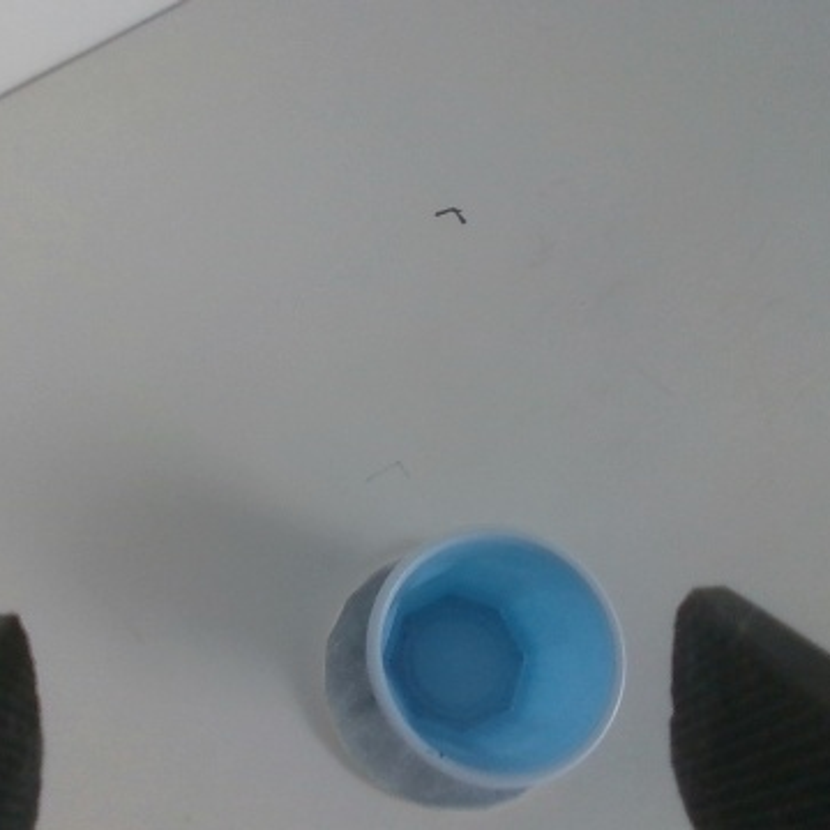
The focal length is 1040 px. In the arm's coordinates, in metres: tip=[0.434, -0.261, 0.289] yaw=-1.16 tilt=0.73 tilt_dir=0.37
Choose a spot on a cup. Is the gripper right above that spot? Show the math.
Cup: at (496, 665)
Where the gripper would land: (331, 755)
Error right in the image ≈ 0.058 m
Error up in the image ≈ 0.027 m
Image right, in the arm's axes = (cos(yaw), sin(yaw)) = (cos(-1.16), sin(-1.16)) = (0.399, -0.917)
Image up, in the arm's axes = (-sin(yaw), cos(yaw)) = (0.917, 0.399)
Move = error right × image right + error up × image up = 0.058 × (0.399, -0.917) + 0.027 × (0.917, 0.399) = (0.048, -0.042) m
Goal = tip + move = (0.434, -0.261) + (0.048, -0.042) = (0.482, -0.303) m
Length of the move = √(0.048² + (-0.042)²) = 0.064 m
Lined up (within 0.02 m)? 0.064 ≥ 0.02, so no
